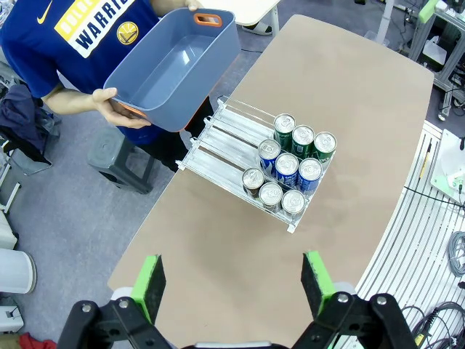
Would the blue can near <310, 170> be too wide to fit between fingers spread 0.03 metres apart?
yes
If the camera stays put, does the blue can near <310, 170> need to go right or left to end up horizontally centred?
left
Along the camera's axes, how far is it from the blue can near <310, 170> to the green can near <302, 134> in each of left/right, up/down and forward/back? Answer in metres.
0.008 metres left, 0.084 metres up and 0.030 metres forward
